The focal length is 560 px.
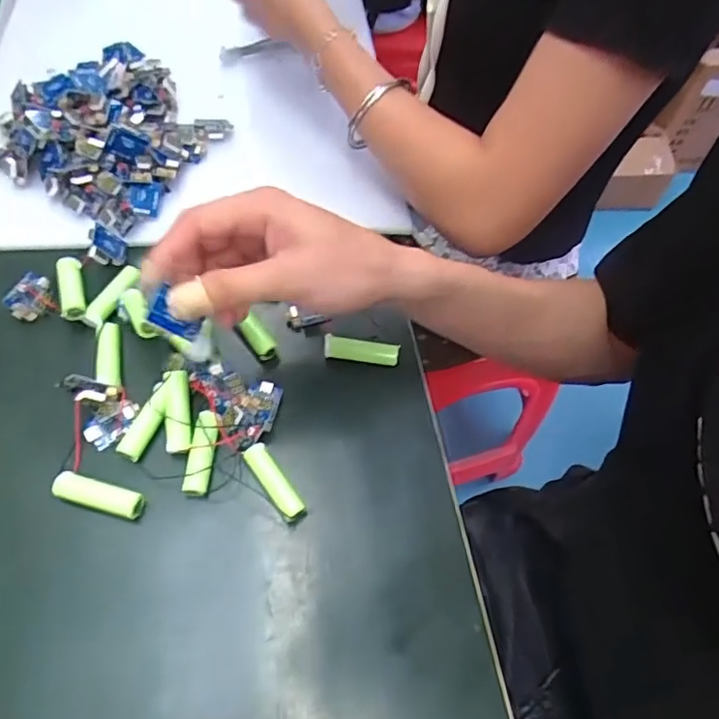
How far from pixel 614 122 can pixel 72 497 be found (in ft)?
1.366

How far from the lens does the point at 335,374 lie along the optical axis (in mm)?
416

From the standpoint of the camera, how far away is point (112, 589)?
1.027 feet

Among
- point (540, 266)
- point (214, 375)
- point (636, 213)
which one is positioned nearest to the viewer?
point (214, 375)

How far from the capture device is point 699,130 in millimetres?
1515

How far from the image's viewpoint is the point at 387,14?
3.395ft

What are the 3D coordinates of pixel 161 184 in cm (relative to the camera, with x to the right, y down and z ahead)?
(-15.6, -13.8, 43.8)

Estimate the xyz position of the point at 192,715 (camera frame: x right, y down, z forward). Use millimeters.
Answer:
(-84, 178, 282)

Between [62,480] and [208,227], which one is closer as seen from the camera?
[208,227]

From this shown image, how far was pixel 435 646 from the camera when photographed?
0.306 m

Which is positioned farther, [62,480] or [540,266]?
[540,266]

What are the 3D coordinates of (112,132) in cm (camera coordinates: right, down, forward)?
(-18.6, -17.1, 41.7)

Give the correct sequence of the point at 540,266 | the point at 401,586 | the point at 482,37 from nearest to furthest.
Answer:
the point at 401,586
the point at 482,37
the point at 540,266

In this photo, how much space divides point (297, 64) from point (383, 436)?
0.377m

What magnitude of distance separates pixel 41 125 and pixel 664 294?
0.479m

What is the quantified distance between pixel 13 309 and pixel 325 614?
0.288 metres

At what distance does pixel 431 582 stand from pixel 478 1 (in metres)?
0.462

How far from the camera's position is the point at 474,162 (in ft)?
1.295

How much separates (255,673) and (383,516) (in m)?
0.107

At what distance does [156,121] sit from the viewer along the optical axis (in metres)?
0.478

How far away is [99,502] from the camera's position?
318mm

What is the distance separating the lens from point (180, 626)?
0.302 m

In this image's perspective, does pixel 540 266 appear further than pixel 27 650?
Yes
